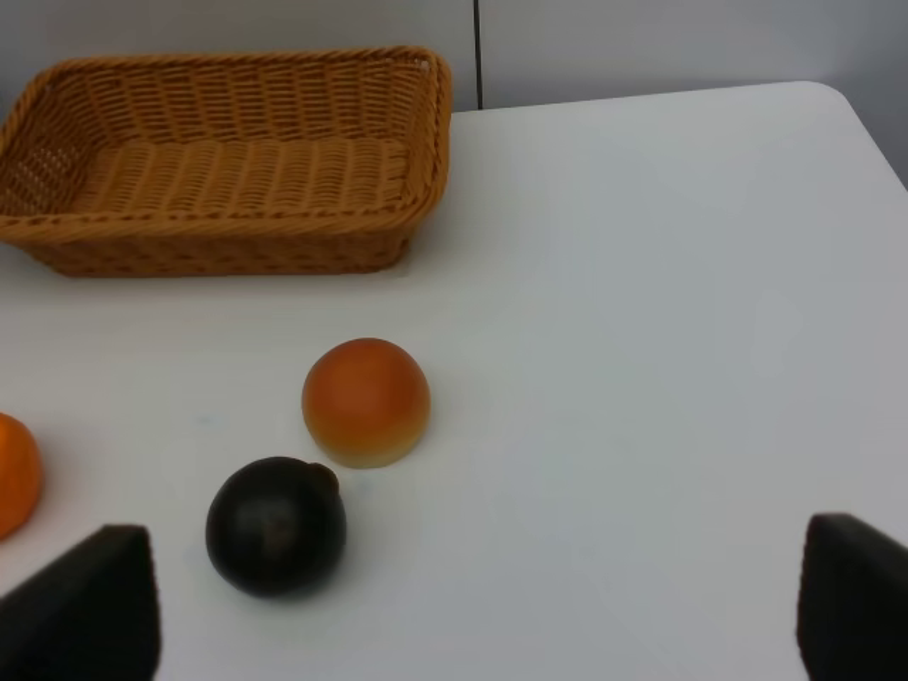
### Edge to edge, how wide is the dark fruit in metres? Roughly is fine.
Just about 0.06 m.

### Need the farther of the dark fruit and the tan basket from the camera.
The tan basket is deeper.

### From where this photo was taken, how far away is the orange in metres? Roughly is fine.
I'd say 0.42 m.

